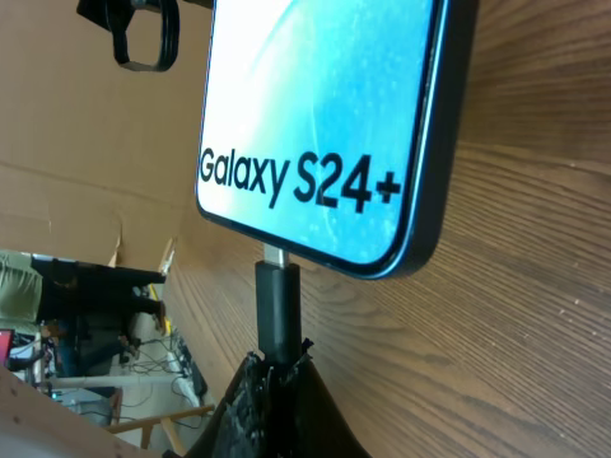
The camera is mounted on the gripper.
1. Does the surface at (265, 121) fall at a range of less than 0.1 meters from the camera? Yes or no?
Yes
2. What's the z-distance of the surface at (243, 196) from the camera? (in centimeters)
~9.1 centimeters
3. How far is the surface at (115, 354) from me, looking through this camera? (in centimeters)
~341.1 centimeters
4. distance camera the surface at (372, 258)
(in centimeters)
~6.1 centimeters
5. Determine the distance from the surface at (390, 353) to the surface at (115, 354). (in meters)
~3.605 meters
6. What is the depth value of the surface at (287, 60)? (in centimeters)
~8.0 centimeters
